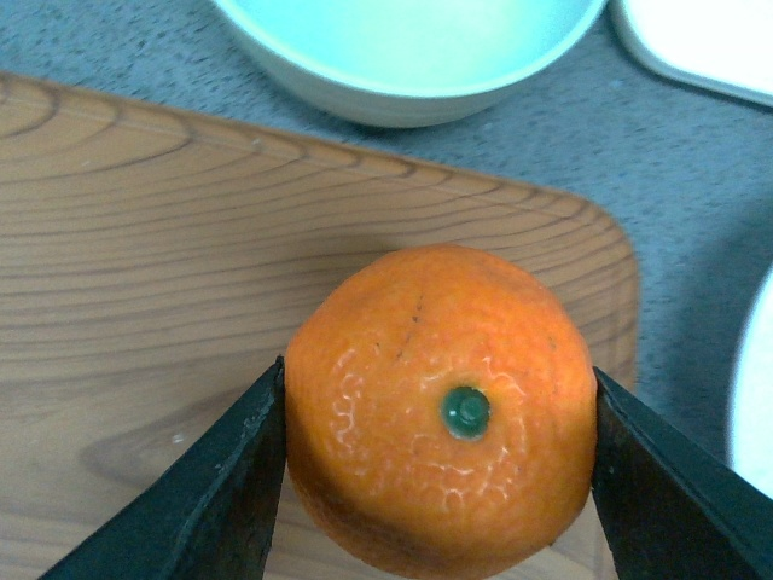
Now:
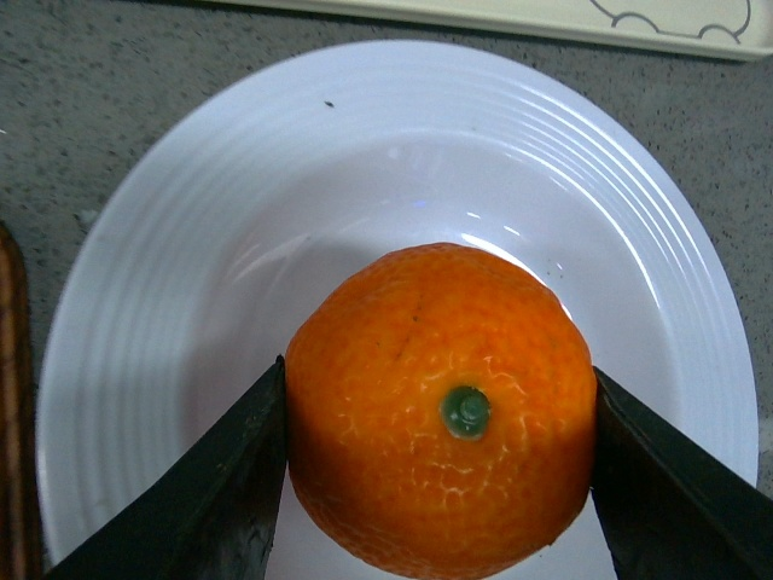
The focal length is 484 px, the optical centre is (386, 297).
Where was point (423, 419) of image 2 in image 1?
moved
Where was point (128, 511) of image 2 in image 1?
on the gripper
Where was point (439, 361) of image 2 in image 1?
moved
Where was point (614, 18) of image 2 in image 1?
out of view
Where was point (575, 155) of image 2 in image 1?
out of view
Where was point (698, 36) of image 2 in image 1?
out of view
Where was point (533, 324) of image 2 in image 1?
moved
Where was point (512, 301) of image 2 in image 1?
moved
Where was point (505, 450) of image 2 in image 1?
moved
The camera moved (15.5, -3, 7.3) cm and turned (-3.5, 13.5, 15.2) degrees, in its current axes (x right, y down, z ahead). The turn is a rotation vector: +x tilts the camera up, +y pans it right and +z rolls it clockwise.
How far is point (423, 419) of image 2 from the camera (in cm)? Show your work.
In image 1: it moved, so can't triangulate
Estimated depth: about 7.9 cm
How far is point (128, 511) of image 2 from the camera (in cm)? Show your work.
In image 1: it moves with the camera, so can't triangulate
Estimated depth: about 6.2 cm
